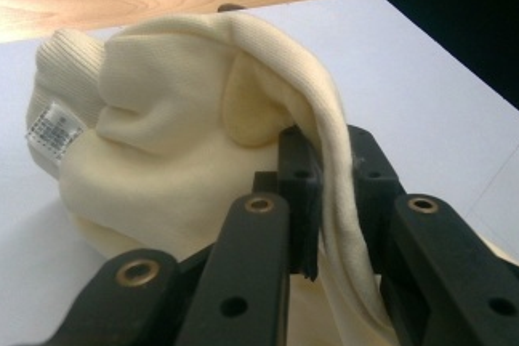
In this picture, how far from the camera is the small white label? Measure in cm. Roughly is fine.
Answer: 13cm.
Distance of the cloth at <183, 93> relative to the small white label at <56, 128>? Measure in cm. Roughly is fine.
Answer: 5cm.
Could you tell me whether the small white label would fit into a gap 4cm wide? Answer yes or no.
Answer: Yes.
